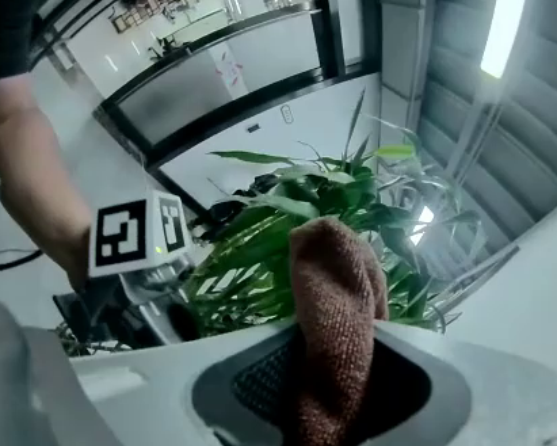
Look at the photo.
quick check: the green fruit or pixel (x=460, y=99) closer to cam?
Green fruit not found
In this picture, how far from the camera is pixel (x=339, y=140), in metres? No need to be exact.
3.0 m
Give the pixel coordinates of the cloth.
(x=335, y=301)
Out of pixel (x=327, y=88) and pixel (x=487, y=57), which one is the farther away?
Pixel (x=327, y=88)
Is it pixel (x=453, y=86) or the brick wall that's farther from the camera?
Can't see any brick wall
